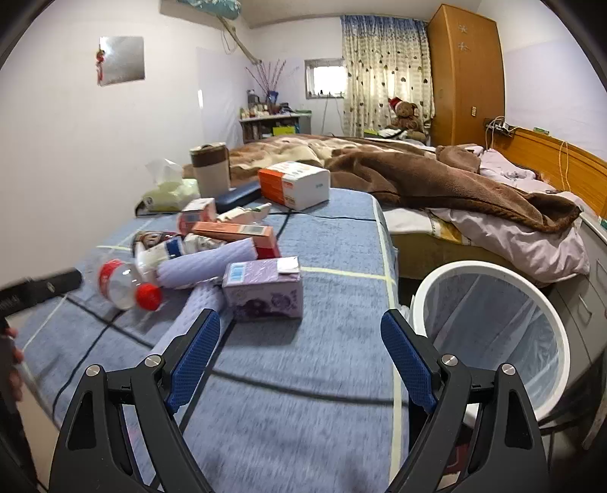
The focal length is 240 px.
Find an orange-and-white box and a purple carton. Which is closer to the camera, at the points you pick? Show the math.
Orange-and-white box: at (294, 184), depth: about 41.1 cm
Purple carton: at (266, 290), depth: about 20.6 cm
Depths: 20.6 < 41.1
Answer: purple carton
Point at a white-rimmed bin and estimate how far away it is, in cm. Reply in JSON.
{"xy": [489, 334], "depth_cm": 26.0}
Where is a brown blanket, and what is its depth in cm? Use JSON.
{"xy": [436, 178], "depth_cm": 59.0}
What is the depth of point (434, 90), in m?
1.732
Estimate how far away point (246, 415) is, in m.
0.144
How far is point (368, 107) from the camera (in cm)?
216.9
